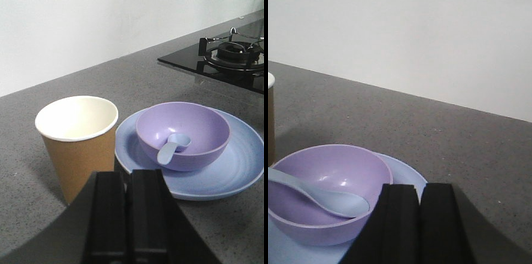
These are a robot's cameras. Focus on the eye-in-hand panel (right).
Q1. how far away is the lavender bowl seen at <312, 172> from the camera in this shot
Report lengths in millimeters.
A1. 372 mm or so.

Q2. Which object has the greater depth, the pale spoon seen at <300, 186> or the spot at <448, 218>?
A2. The pale spoon seen at <300, 186> is deeper.

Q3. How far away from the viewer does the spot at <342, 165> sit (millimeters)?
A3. The camera is 380 mm from the spot at <342, 165>.

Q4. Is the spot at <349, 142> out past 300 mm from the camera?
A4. Yes

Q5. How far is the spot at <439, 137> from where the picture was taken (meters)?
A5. About 0.540 m.

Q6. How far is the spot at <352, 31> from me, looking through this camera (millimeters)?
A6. Approximately 709 mm.

